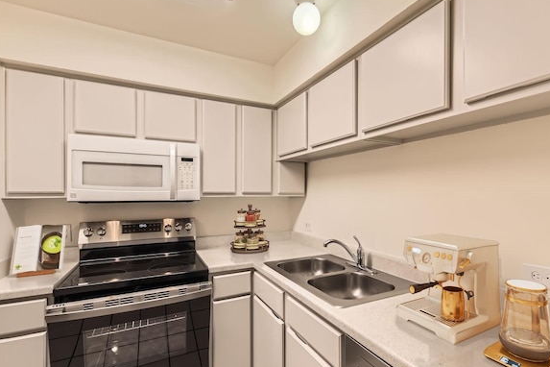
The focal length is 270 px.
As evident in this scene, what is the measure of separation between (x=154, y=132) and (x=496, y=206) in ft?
6.82

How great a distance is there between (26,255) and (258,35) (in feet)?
6.67

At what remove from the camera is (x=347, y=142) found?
5.14 feet

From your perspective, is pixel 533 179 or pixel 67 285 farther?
pixel 67 285

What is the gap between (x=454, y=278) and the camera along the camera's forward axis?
959 millimetres

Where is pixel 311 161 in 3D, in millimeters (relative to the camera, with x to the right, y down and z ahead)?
(334, -193, 2448)

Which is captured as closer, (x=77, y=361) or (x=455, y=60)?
(x=455, y=60)

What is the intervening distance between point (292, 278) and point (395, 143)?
0.98 metres

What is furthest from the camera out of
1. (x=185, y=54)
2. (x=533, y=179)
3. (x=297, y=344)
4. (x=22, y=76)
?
(x=185, y=54)

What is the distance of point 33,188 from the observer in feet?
5.68

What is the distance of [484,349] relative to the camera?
0.80m

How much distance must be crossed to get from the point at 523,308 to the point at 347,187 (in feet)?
4.15

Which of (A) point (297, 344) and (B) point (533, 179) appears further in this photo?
(A) point (297, 344)

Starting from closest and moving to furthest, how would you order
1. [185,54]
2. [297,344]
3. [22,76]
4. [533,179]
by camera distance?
[533,179], [297,344], [22,76], [185,54]

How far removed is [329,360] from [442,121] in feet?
3.58

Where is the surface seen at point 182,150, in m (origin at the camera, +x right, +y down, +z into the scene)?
(-0.67, -0.24, 2.03)

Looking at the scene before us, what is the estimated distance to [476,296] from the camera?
92cm

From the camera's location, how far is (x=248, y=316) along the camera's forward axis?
1.84 meters

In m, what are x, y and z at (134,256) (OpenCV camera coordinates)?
(-1.04, 0.54, 2.05)

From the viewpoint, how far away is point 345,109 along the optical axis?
1.55 m

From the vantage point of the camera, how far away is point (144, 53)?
201 centimetres

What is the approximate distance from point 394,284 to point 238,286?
3.26 feet

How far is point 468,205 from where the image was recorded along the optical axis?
119 centimetres
